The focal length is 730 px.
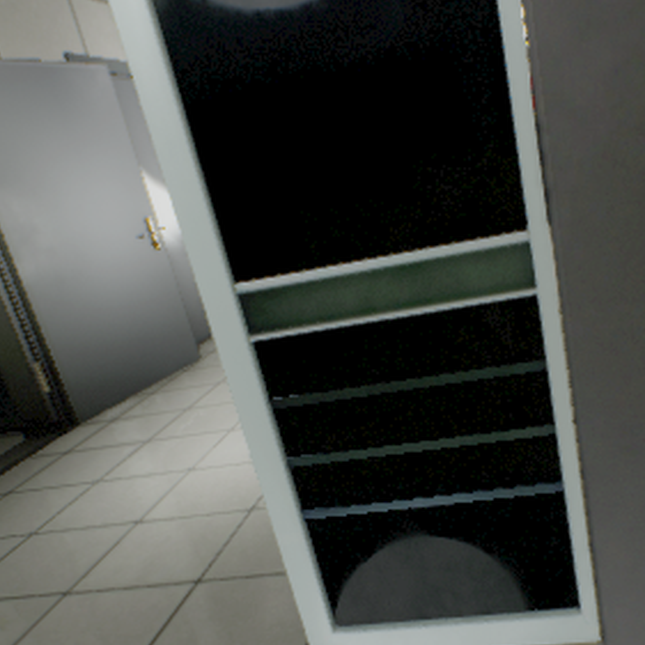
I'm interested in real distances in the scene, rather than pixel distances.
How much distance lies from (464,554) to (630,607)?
0.39 m

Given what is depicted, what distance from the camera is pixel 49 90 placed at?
4968 millimetres

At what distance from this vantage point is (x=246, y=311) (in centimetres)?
163

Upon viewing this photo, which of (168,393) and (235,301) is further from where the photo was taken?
(168,393)

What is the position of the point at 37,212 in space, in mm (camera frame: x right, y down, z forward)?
(-1599, -572, 4711)

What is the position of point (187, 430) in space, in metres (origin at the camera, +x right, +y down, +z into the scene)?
(-0.72, 0.62, 4.13)

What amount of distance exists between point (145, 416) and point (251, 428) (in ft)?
10.2

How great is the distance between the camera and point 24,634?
7.67 feet

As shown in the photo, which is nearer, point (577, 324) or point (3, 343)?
point (577, 324)

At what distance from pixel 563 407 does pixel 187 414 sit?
129 inches

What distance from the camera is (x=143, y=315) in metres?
5.33

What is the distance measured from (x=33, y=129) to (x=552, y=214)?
412 centimetres

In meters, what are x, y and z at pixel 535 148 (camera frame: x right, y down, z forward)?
(0.40, -0.31, 1.38)

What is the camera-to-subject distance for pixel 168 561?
2.59 meters

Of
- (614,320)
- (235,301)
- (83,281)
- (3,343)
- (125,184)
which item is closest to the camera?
(614,320)

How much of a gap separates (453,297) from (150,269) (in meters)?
4.23

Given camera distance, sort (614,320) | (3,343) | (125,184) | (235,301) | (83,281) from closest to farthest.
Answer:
(614,320) < (235,301) < (3,343) < (83,281) < (125,184)

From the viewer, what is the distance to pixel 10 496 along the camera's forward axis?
12.3ft

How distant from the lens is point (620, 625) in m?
1.47

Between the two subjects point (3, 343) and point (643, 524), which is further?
point (3, 343)

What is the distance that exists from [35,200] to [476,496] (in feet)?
12.6

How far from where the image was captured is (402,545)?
168cm

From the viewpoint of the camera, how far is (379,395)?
1606 millimetres
